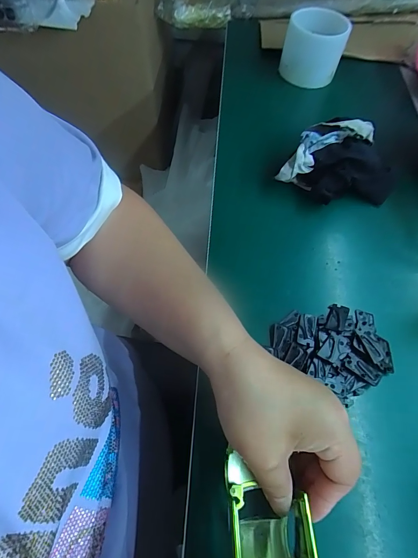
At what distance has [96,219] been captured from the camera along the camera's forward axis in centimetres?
25.5

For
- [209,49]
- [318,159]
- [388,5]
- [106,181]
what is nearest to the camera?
[106,181]

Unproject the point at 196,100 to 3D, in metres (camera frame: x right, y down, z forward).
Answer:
(-0.040, -0.585, 1.053)

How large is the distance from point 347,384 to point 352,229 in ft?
0.58

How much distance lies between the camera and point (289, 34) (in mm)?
447

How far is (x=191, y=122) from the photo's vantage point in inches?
31.36

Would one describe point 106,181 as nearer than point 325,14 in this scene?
Yes

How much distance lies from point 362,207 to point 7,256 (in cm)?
36.6

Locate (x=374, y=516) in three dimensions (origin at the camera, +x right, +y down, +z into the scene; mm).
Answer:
(125, 180, 243)

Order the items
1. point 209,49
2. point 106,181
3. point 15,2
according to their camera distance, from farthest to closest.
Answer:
point 209,49, point 15,2, point 106,181

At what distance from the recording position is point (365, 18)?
1.917 feet

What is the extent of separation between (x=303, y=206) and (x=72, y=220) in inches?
10.46

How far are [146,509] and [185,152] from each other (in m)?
0.72

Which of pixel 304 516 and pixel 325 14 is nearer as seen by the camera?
pixel 304 516

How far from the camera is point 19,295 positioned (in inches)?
6.23

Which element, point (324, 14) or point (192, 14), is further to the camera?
point (192, 14)

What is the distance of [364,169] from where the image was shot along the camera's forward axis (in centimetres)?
36.4

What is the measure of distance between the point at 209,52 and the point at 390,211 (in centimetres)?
74.2

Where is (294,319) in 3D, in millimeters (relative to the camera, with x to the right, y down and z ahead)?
(83, 40, 315)

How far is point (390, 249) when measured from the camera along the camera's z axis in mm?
370

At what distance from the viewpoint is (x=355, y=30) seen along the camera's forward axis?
1.954ft

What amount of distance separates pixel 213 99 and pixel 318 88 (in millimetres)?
629

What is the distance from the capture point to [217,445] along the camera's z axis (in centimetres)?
26.2
